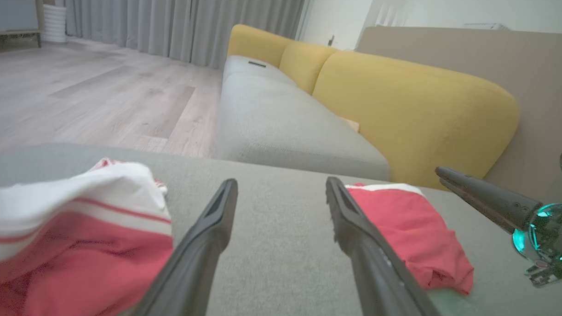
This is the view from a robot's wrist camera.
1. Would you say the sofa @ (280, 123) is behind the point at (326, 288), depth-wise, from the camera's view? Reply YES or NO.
YES
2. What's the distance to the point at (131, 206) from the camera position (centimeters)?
17.3
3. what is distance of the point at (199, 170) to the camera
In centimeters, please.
36.2
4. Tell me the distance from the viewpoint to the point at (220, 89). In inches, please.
94.3
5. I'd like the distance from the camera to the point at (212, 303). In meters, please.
0.179
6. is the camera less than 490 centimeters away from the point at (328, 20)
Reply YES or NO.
YES
